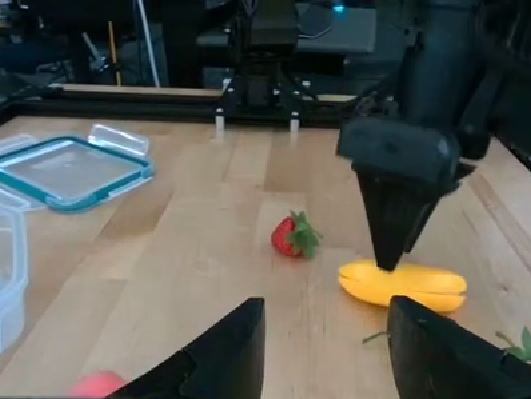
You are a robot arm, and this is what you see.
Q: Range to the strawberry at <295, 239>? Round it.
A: Estimated at 36 centimetres.
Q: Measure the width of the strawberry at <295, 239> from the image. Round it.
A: I'd say 3 centimetres.
